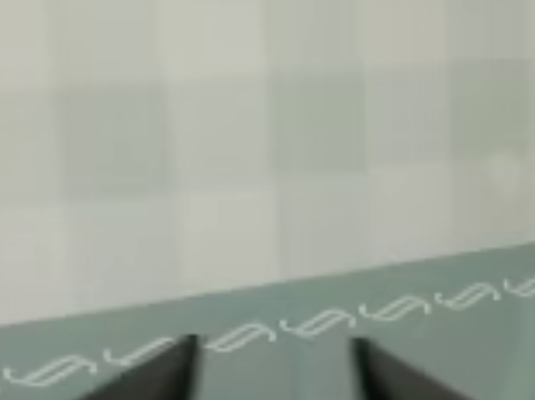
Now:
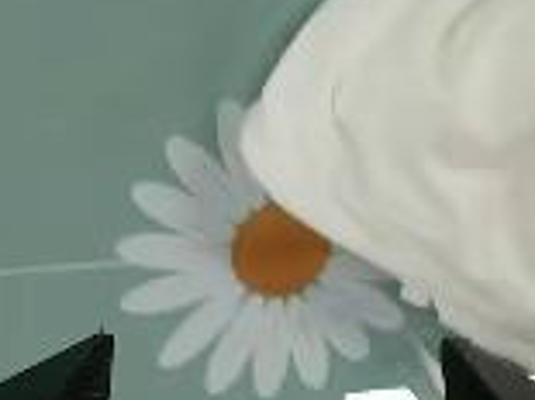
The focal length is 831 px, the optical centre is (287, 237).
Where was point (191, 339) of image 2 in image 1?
out of view
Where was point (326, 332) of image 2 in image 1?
out of view
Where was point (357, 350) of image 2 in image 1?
out of view
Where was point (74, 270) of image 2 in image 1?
out of view
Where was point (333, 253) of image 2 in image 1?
out of view
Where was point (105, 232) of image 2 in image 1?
out of view
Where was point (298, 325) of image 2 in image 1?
out of view
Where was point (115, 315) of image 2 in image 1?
out of view
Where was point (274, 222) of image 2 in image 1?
out of view
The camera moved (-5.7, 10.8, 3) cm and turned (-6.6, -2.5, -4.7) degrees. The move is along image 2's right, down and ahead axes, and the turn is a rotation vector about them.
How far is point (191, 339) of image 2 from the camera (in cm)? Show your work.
Same point in image 1: out of view, so can't triangulate
Depth by eye ≈ 30.4 cm
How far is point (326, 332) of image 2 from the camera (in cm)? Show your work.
Same point in image 1: out of view, so can't triangulate
Depth by eye ≈ 32.1 cm
